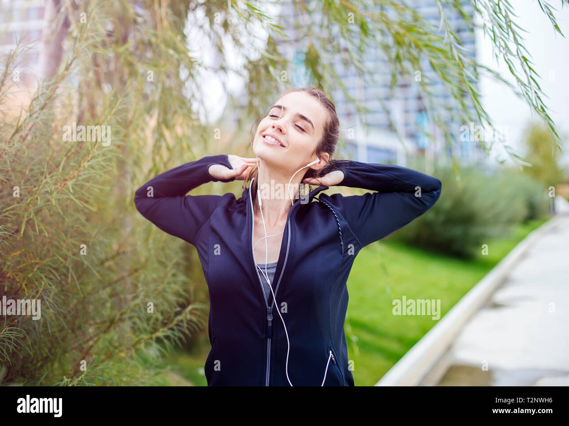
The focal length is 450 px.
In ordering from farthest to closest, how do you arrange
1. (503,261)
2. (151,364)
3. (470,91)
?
(503,261)
(151,364)
(470,91)

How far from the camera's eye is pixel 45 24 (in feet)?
8.66

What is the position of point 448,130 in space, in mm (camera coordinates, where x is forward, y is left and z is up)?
(2591, -948, 475)

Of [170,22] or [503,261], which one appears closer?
[170,22]

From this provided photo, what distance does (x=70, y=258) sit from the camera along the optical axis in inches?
77.1

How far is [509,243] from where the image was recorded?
13.3 meters

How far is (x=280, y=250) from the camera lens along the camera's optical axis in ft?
5.19

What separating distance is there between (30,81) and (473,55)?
2280 mm

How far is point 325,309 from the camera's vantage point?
5.14 feet

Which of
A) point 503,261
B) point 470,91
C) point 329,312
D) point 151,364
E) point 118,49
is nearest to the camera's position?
point 329,312

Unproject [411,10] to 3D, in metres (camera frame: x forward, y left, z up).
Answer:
(2.56, -0.73, 1.16)

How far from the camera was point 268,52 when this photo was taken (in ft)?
9.00

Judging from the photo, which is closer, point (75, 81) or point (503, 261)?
point (75, 81)

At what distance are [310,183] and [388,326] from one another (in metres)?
3.96

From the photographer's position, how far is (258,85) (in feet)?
9.48

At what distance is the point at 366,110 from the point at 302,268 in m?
1.69

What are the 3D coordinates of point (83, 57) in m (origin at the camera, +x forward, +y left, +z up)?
(2.29, 1.02, 0.79)

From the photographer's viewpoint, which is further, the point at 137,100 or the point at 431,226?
the point at 431,226

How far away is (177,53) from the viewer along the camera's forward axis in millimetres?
2469

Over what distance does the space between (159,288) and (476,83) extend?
2.03m

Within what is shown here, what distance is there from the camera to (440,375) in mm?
3982

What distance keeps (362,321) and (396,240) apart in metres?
5.45

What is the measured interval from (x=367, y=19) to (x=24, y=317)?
2.48 m
